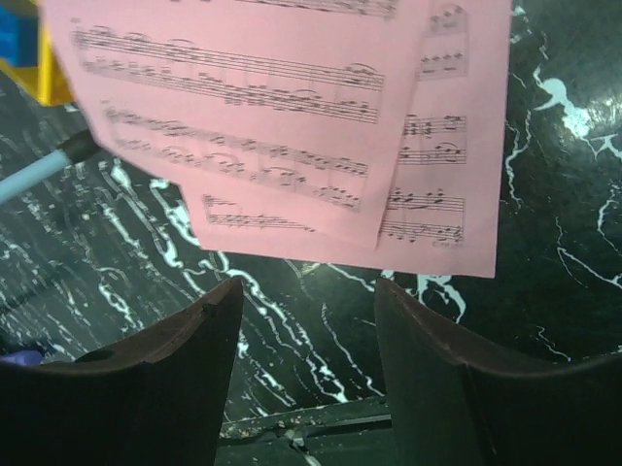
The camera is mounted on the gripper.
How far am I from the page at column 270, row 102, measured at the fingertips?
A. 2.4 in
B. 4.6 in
B.
